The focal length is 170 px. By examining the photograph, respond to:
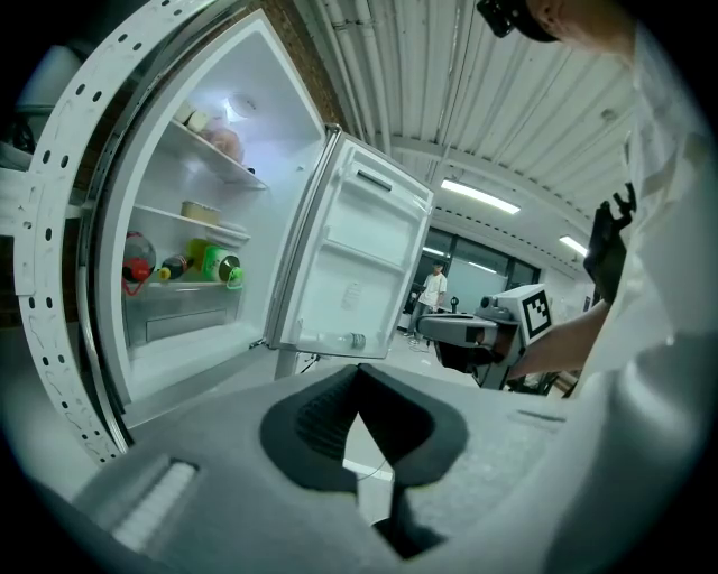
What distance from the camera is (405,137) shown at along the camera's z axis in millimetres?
1768

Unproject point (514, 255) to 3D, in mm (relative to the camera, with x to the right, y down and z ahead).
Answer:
(3906, -691, 3361)

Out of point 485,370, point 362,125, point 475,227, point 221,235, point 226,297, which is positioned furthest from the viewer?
point 475,227

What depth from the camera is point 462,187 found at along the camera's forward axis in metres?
1.901

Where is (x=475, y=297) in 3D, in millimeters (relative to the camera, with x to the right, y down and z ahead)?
(2824, 374, 3657)

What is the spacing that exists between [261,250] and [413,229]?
22.85 inches

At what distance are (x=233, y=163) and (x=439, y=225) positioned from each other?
3.986m

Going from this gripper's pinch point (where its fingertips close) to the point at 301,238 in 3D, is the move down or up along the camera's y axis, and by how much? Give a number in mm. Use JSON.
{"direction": "up", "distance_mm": 192}

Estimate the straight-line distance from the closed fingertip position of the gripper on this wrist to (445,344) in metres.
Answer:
0.180

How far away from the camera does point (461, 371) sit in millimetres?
231

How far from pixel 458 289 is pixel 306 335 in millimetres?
4101

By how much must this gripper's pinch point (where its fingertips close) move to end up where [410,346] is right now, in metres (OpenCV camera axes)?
(0.845, 1.039, 2.576)

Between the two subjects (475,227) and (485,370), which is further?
(475,227)

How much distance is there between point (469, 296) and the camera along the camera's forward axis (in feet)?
12.101

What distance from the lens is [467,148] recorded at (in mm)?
1591

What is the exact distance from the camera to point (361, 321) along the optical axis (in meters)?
0.650

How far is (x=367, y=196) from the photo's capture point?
55.8 centimetres

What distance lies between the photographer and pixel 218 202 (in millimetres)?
566

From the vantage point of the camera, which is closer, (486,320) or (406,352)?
(486,320)

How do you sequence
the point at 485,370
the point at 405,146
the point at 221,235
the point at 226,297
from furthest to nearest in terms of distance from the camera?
the point at 405,146 → the point at 221,235 → the point at 226,297 → the point at 485,370

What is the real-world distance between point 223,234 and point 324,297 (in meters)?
0.484

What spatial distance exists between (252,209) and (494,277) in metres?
4.830

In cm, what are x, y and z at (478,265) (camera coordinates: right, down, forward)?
(295.2, -42.9, 368.6)

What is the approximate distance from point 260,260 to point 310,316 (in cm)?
26.2

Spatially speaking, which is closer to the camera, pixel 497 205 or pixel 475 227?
pixel 497 205

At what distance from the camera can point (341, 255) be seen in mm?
567

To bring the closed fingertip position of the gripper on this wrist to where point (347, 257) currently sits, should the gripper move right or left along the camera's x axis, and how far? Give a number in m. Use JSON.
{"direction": "left", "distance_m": 0.050}
